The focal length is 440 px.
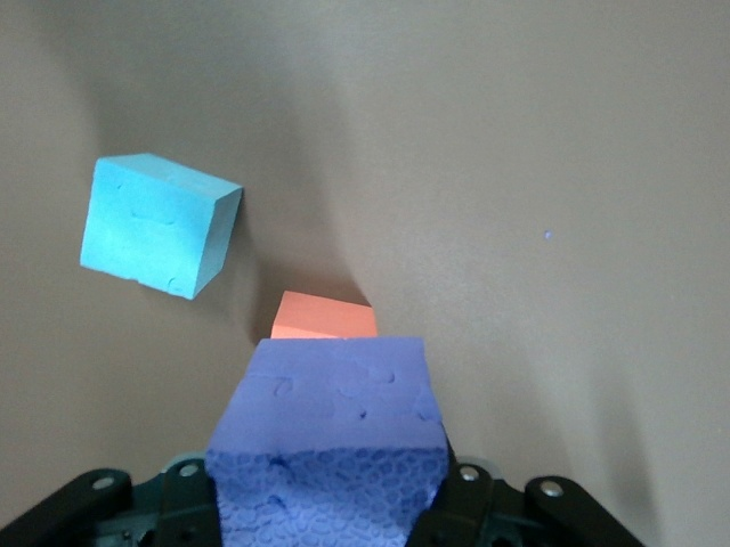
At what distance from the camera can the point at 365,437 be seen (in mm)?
113

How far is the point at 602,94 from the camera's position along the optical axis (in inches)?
10.79

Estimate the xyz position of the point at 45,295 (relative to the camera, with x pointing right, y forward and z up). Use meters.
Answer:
(-0.220, 0.297, -0.012)

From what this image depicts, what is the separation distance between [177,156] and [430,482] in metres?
0.247

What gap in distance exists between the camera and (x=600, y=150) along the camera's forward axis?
0.285 m

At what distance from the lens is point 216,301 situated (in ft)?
0.998

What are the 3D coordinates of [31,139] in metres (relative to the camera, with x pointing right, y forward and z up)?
(-0.206, 0.267, 0.085)

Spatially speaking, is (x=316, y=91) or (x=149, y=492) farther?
(x=316, y=91)

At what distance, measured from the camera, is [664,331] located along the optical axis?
327 millimetres

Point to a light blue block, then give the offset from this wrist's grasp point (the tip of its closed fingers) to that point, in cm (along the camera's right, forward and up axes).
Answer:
[154,225], offset (-10.1, 6.4, 9.0)

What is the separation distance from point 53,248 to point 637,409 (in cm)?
44.2

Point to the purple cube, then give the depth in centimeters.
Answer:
(330,445), 11.0 centimeters

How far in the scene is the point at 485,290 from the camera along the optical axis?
12.22 inches

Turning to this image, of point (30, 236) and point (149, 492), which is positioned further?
point (30, 236)

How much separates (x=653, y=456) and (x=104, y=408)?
17.13 inches

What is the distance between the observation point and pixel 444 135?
27.8cm

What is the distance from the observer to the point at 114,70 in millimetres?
258

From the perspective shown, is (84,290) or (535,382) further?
(535,382)

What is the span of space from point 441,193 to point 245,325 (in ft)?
0.533
